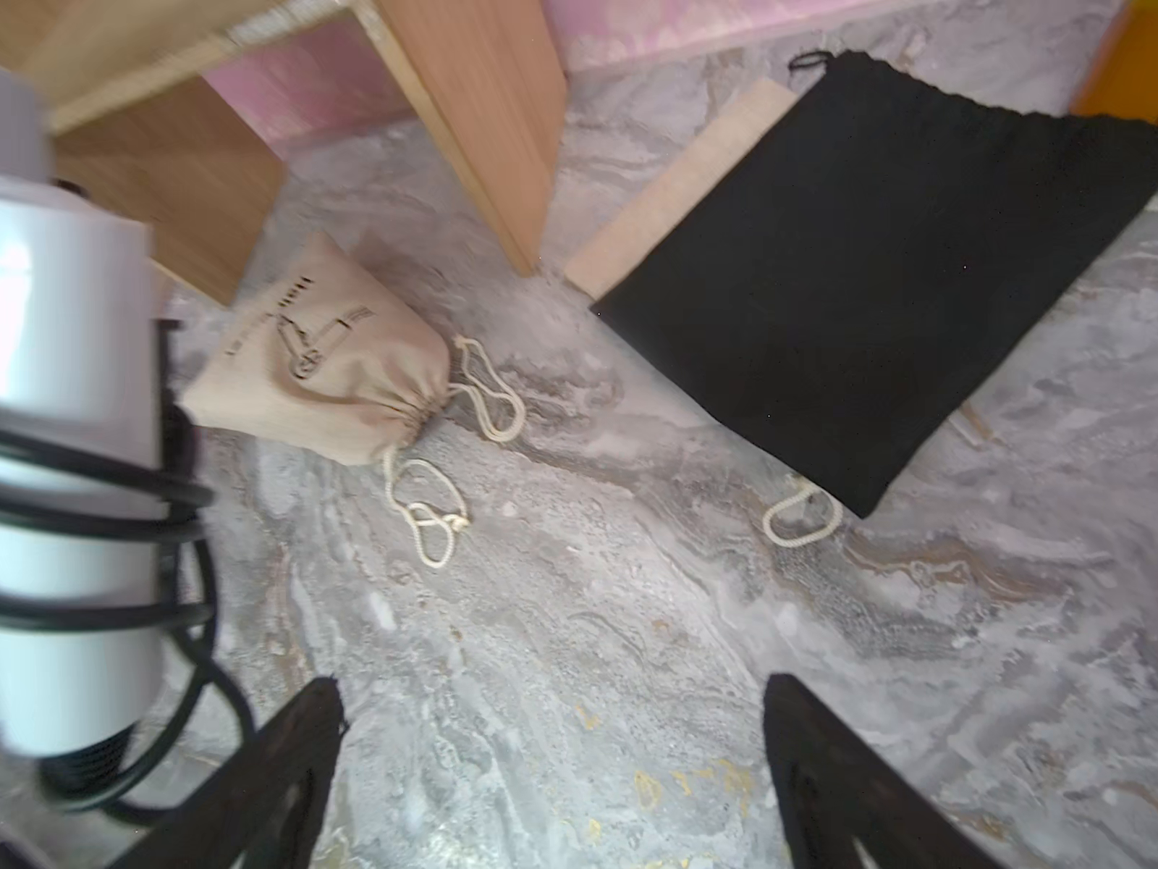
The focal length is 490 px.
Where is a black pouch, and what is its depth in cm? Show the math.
Position in the image: (859, 273)
Edges: (748, 440), (1039, 113)
Size in the image = sqrt((1039 - 748)**2 + (440 - 113)**2) = 438 px
Actual size ~ 24.7 cm
Depth = focal length * actual size / size in the image = 490 * 24.7 / 438 = 27.6 cm
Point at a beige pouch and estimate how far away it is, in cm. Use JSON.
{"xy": [328, 369], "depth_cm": 34.9}
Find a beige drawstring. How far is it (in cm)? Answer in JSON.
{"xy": [806, 490], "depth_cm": 26.7}
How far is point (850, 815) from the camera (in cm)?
7.0
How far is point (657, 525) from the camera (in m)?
0.30
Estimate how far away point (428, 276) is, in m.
0.45
